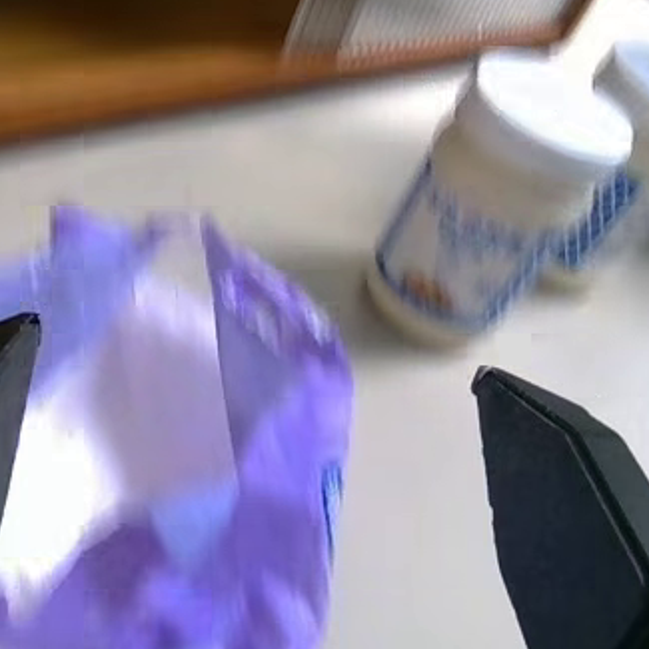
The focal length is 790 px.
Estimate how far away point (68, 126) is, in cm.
33.3
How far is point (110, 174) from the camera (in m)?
0.327
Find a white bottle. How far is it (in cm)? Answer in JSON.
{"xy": [524, 152], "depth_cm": 24.3}
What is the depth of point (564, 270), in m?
0.342
